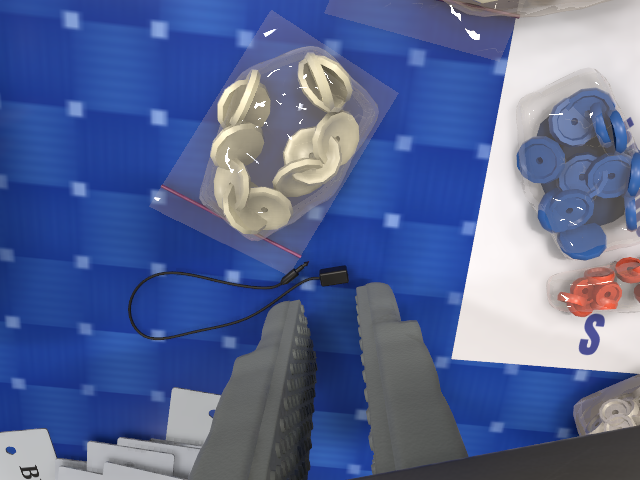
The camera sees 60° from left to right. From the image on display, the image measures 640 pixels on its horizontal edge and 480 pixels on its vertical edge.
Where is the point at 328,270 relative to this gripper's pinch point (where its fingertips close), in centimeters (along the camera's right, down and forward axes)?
(-0.2, -1.8, 1.0)

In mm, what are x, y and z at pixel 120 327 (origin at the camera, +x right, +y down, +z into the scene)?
(-75, 33, 206)

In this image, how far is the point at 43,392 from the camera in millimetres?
215

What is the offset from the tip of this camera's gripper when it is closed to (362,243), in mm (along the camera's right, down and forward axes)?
(10, -27, 10)

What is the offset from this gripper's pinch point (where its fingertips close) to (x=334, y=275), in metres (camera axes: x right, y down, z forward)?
(0.000, -0.016, 0.009)

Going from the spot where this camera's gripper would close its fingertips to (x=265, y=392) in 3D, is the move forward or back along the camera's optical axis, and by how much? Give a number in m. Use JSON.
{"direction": "back", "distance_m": 0.061}

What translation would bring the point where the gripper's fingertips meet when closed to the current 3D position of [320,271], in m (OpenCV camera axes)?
(-0.005, -0.017, 0.011)

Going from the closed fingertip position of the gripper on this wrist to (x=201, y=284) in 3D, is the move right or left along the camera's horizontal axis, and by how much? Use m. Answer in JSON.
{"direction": "left", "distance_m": 0.048}

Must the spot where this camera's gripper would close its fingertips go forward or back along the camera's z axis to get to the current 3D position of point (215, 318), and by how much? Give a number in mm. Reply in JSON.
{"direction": "forward", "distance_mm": 21}

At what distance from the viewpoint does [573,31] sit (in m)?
0.17

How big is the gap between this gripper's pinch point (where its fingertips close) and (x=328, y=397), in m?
0.05

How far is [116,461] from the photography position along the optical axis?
22.2cm

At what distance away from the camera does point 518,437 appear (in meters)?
0.22

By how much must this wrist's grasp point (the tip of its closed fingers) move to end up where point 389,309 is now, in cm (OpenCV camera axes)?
(1.4, -0.9, -2.8)

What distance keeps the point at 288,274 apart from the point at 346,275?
20 millimetres

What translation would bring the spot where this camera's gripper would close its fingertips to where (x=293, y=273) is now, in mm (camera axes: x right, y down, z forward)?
(-15, -17, 9)

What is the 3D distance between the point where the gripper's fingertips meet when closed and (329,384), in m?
0.04

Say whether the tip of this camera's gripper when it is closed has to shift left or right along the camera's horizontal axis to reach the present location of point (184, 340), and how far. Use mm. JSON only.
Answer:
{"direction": "left", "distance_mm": 56}
